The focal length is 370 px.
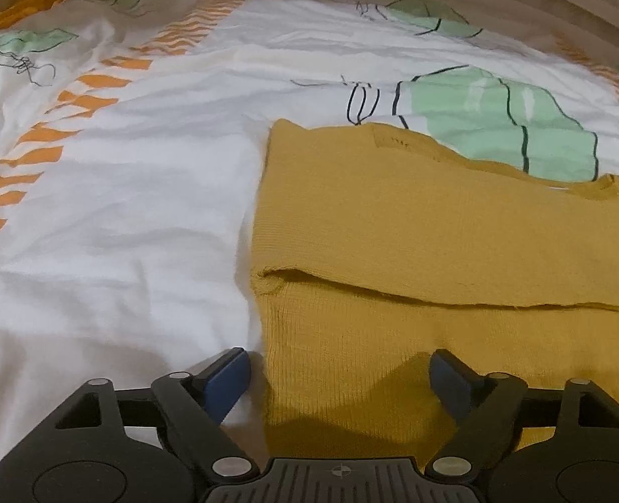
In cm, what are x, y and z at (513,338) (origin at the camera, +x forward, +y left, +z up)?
(13.5, -8.5, -3.6)

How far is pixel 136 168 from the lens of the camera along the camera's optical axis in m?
0.207

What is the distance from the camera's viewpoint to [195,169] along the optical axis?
0.207 meters

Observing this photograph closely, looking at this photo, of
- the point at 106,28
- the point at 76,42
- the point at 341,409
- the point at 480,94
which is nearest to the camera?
the point at 341,409

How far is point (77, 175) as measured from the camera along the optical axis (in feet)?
0.669

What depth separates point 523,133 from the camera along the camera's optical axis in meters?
0.285

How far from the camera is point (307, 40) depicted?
1.418 feet

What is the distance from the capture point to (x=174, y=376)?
96 millimetres

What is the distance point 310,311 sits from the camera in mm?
140

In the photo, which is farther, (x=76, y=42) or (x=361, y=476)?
(x=76, y=42)

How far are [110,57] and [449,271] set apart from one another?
0.437 meters

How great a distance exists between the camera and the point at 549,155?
270 millimetres

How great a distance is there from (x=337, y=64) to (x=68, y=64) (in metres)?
0.321

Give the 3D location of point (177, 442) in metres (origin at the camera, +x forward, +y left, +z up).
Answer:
(0.069, 0.029, -0.041)

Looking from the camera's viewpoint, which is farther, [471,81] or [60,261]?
[471,81]

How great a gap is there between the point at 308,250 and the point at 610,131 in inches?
16.82

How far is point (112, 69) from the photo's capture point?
32.0 centimetres

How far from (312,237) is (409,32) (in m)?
0.514

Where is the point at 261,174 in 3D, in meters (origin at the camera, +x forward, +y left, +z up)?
(0.204, 0.027, 0.043)

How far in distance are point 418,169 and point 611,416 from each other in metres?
0.181

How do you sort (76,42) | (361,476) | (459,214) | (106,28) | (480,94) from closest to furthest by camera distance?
(361,476), (459,214), (480,94), (76,42), (106,28)

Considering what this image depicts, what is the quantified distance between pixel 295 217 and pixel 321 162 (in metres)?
0.054
